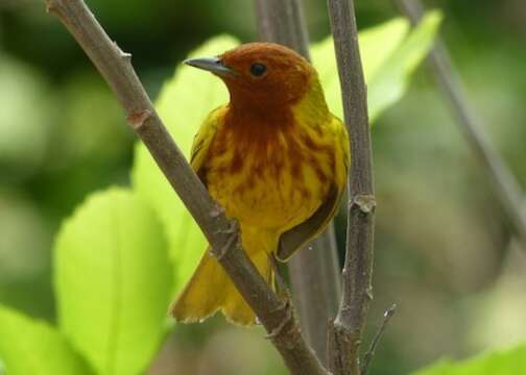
**Question:** To grasp the bird, what opening width is needed? I need it in cm.
**Answer:** 5.9 cm

**Question:** depth of the bird
I need it in cm.
**Answer:** 68.8 cm

